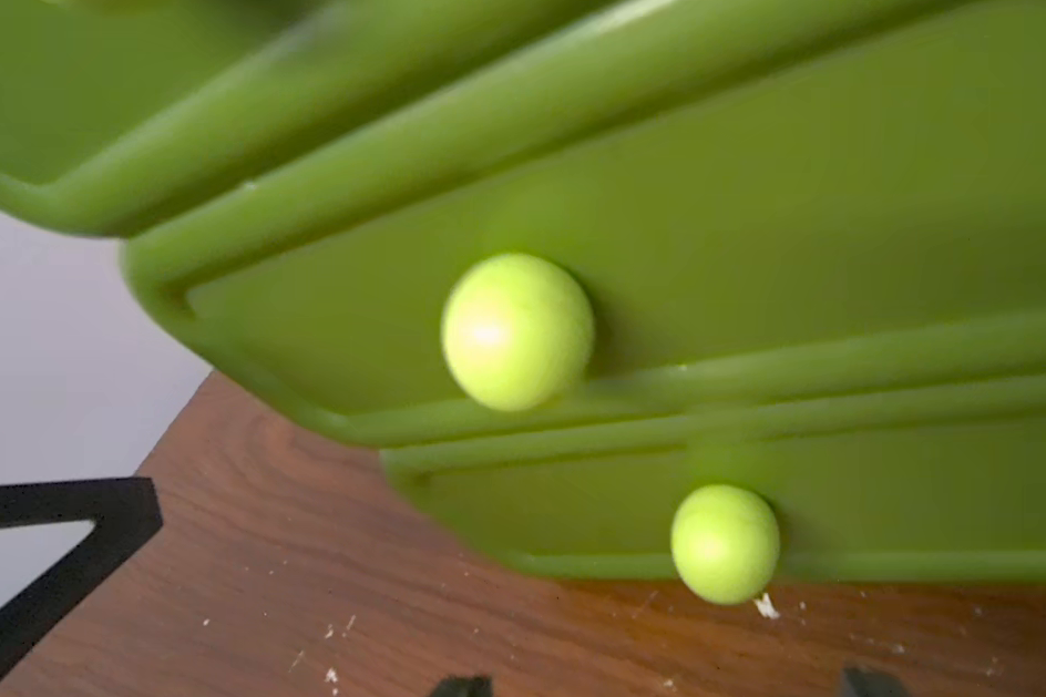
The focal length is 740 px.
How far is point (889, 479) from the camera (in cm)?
14.4
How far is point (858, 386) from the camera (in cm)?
12.3
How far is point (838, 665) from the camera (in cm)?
17.6
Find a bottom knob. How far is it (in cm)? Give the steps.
Location: (723, 543)
Endpoints: (670, 545), (781, 545)
Size in pixels = 781 - 670 = 111 px
Actual size ≈ 2.3 cm
Depth = focal length × actual size / size in pixels = 740 × 2.3 / 111 = 15.3 cm
